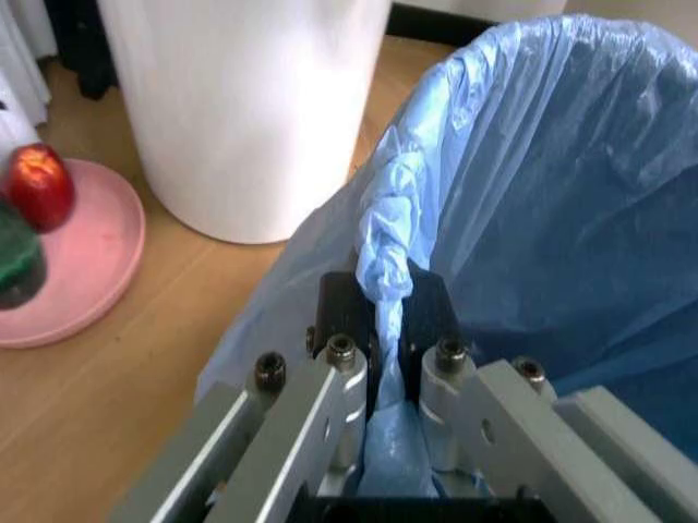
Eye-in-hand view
Operator: What's the range from the camera to pixel [97, 390] (meters)?
Robot: 0.398
Operator: In this picture, how far from the camera is pixel [674, 187] (meters)?
Robot: 0.175
Operator: Which lies at a shorter distance from the camera: pixel [545, 183] or pixel [385, 190]?
Robot: pixel [385, 190]
Operator: Is pixel [581, 374] nearer the camera than pixel [20, 355], or is it the reverse?
Robot: pixel [581, 374]
